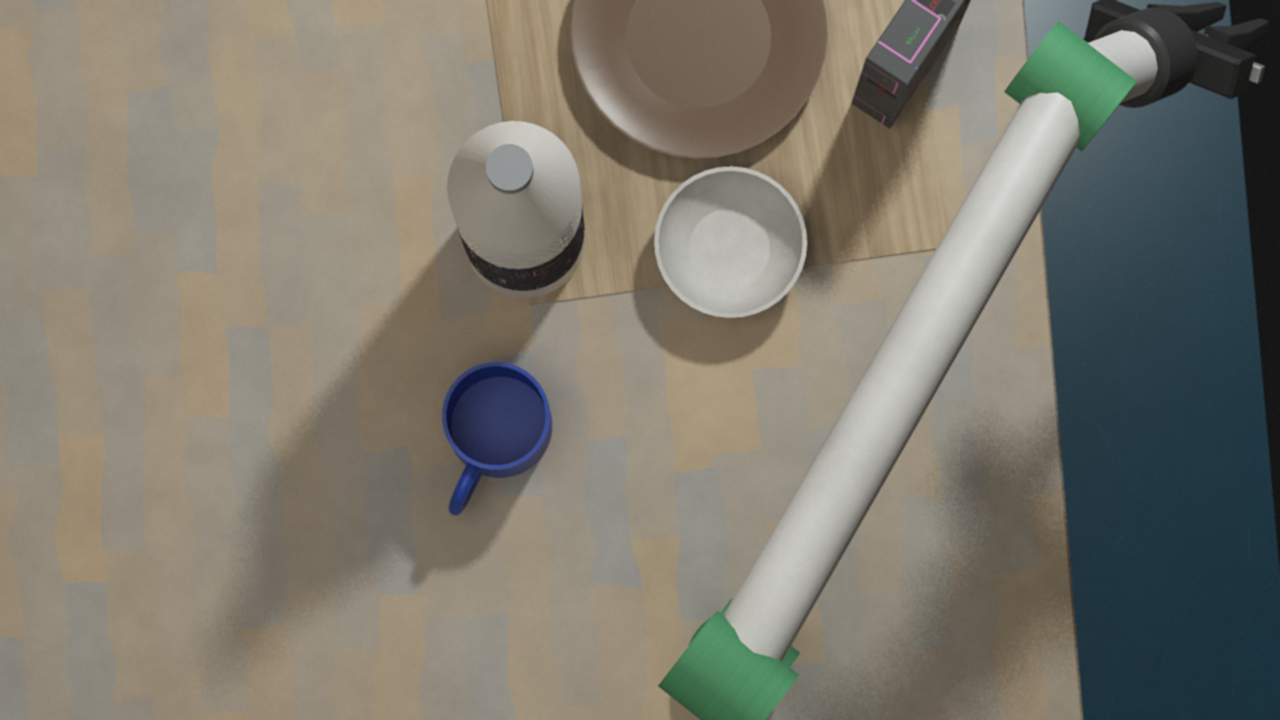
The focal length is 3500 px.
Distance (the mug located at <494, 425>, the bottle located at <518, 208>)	0.30 m
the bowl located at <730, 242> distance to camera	2.54 m
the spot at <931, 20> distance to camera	2.39 m
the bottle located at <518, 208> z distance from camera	2.27 m
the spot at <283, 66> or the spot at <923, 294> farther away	the spot at <283, 66>
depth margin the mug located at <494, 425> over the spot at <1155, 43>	0.37 m
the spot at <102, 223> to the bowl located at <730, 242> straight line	0.46 m
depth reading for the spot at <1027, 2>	3.26 m
